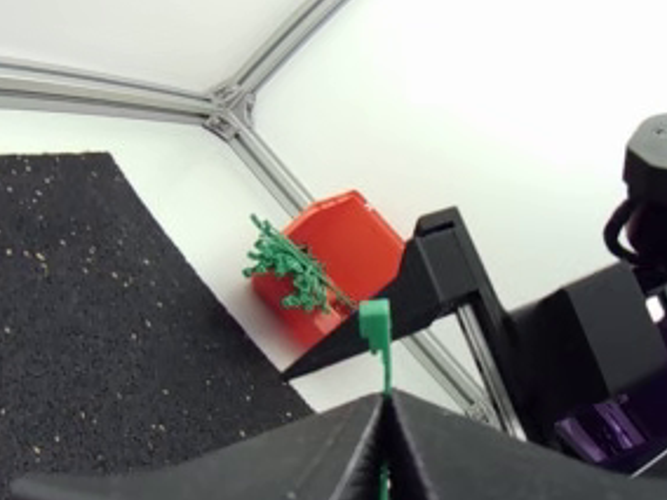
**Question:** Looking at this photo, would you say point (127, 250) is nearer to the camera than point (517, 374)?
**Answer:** No

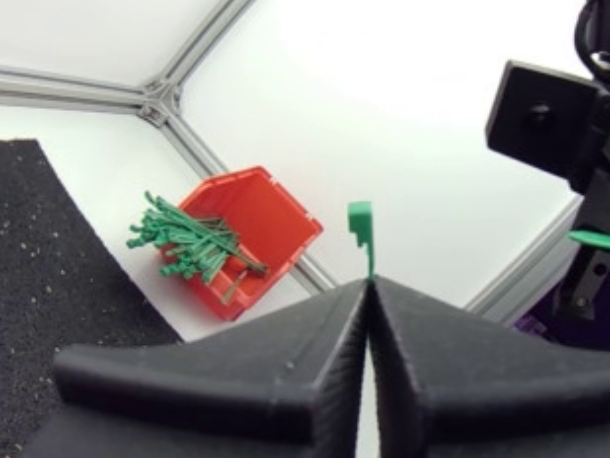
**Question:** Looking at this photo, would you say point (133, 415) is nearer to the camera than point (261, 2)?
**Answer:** Yes

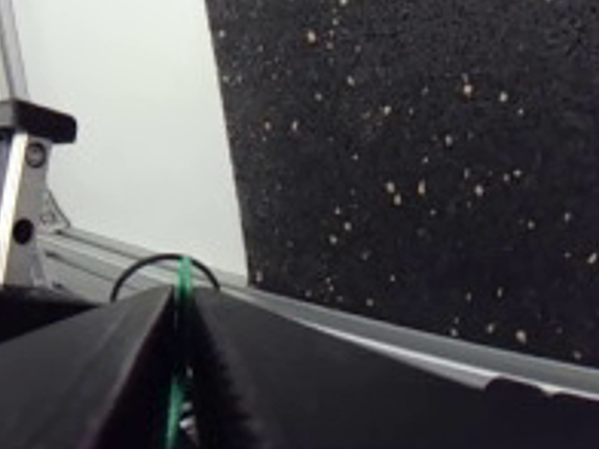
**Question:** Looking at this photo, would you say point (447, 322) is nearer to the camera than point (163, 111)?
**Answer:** Yes

